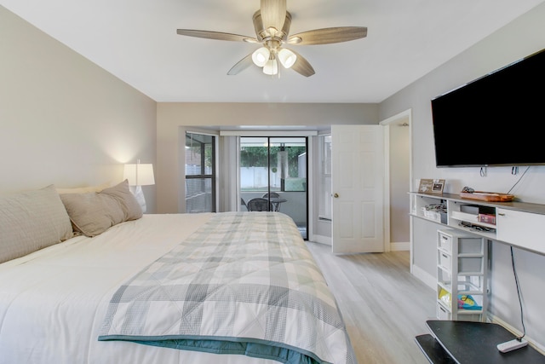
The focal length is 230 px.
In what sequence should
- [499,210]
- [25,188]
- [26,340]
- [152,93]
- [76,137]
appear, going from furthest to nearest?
[152,93], [76,137], [25,188], [499,210], [26,340]

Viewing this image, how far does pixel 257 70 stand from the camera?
8.18 feet

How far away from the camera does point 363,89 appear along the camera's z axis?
3.09 meters

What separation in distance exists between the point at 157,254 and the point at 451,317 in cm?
228

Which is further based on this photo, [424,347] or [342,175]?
[342,175]

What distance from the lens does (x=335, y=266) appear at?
3.07 meters

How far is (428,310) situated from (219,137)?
3.98 metres

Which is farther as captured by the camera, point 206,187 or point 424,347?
point 206,187

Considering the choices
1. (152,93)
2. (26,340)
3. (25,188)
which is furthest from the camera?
(152,93)

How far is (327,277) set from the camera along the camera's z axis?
2727 mm

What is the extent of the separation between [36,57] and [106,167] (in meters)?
1.12

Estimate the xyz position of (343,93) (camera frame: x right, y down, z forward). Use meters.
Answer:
(1.01, -1.26, 3.22)

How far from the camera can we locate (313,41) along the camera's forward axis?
1562 mm

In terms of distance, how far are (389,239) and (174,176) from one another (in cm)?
358

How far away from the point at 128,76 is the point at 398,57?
297 centimetres

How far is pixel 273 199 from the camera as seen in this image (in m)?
4.86

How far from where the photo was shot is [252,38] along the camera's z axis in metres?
1.55

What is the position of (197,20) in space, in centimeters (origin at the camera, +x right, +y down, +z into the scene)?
(-56, -121, 169)

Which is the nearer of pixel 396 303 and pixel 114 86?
pixel 396 303

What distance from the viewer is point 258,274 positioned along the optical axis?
3.31 feet

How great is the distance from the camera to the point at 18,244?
1.24 meters

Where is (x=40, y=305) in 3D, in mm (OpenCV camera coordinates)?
(-912, 485, 886)

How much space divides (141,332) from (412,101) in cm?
337
